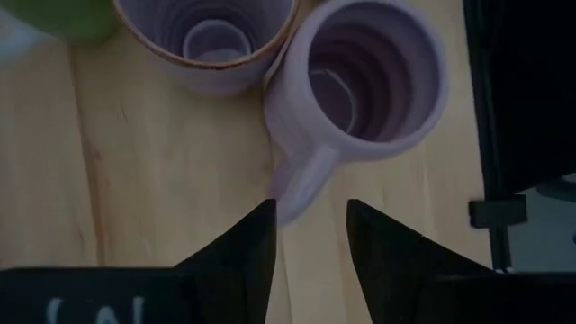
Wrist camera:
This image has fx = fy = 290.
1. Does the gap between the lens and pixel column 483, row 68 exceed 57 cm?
No.
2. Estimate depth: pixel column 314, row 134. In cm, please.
13.9 cm.
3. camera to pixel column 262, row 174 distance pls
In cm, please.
23.2 cm or so.
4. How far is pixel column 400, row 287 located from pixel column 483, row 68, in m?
It's about 0.280 m.
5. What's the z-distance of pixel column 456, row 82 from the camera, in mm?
I'd say 267 mm.
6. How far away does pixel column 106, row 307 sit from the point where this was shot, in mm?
I'd say 35 mm.
